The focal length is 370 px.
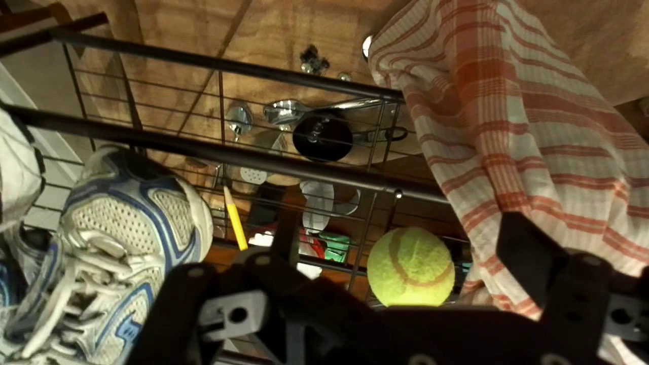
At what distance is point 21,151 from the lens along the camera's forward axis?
0.272 meters

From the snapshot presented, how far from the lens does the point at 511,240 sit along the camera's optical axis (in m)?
0.148

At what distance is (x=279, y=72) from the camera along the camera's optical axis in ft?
1.350

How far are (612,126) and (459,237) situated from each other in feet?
1.405

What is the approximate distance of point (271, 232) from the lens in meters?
0.667

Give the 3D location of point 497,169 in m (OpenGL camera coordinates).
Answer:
(0.114, 0.010, -0.248)

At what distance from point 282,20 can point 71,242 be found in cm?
38.2

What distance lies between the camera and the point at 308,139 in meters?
0.587

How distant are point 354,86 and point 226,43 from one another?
24.3 cm

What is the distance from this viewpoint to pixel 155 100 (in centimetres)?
60.2

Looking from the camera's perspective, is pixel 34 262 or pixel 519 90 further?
pixel 34 262

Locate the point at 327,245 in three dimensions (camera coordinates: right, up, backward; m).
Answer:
(0.001, -0.116, -0.704)

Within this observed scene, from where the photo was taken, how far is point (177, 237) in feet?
0.936

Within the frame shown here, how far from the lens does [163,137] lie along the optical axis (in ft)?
0.904

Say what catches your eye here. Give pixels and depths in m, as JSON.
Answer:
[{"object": "tennis ball", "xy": [410, 266], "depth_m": 0.252}, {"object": "yellow pencil", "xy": [236, 222], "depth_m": 0.313}, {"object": "running shoe", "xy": [121, 218], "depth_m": 0.252}, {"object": "top rack", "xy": [304, 168], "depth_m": 0.271}]

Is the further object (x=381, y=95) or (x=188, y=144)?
(x=381, y=95)

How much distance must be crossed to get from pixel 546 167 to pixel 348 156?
14.48 inches

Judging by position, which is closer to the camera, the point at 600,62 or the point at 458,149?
the point at 458,149
